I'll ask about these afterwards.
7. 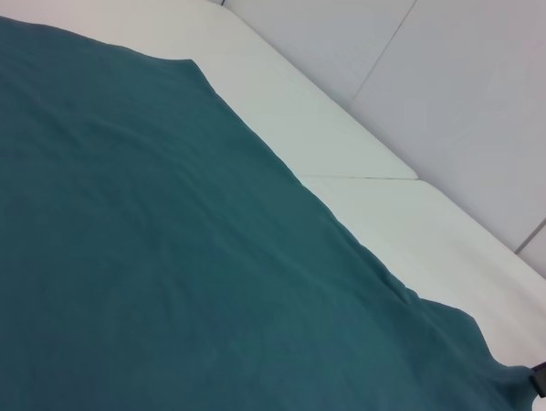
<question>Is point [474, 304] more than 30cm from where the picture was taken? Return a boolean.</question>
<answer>true</answer>
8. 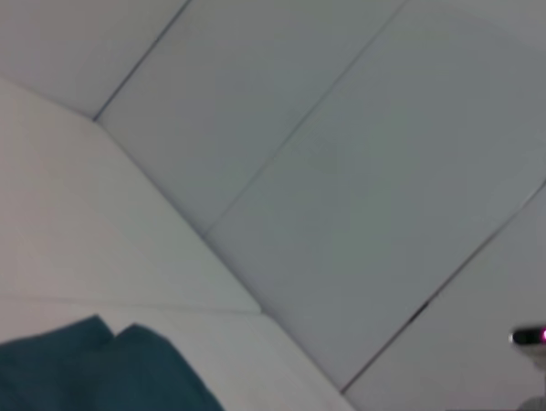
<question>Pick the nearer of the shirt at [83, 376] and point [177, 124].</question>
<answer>the shirt at [83, 376]</answer>
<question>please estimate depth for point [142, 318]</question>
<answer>62.6cm</answer>
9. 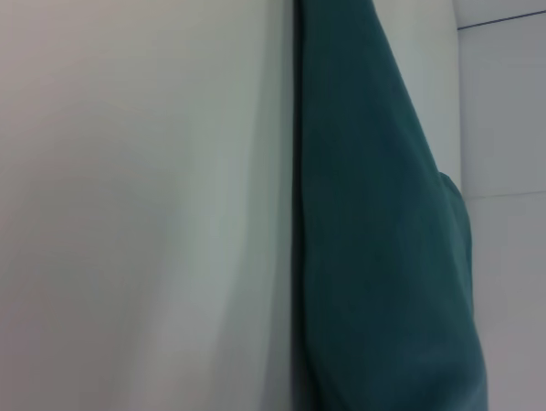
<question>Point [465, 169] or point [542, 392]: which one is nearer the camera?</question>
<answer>point [542, 392]</answer>
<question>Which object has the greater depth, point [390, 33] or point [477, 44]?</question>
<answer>point [477, 44]</answer>
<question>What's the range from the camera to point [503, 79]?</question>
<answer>103.3cm</answer>
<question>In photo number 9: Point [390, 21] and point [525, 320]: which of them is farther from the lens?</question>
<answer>point [525, 320]</answer>
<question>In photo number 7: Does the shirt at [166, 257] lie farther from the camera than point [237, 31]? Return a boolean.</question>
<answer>false</answer>
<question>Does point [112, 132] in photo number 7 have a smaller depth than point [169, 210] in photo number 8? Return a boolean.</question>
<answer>true</answer>
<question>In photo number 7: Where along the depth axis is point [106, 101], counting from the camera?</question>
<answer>54.9cm</answer>
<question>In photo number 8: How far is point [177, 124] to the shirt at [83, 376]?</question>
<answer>73.5cm</answer>
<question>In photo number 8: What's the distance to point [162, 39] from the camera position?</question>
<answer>118.0cm</answer>
